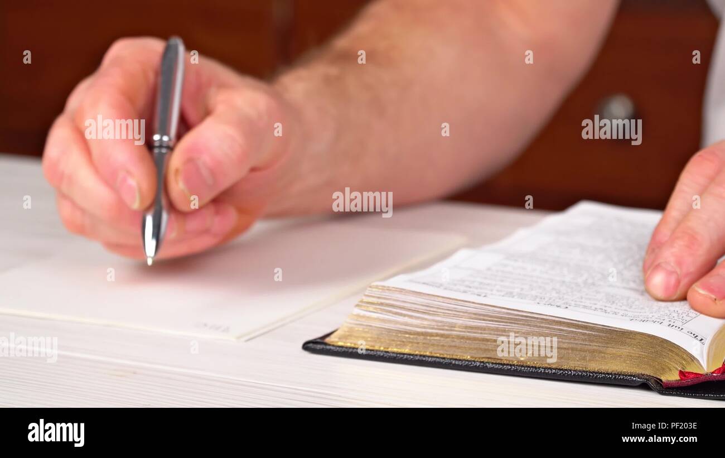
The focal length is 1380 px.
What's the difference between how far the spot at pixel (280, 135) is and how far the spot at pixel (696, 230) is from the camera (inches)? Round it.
4 in
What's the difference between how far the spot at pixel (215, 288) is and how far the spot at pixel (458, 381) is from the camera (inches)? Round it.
5 in
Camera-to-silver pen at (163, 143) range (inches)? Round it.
30 in
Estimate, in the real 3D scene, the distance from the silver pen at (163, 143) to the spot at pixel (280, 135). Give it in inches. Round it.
3 in
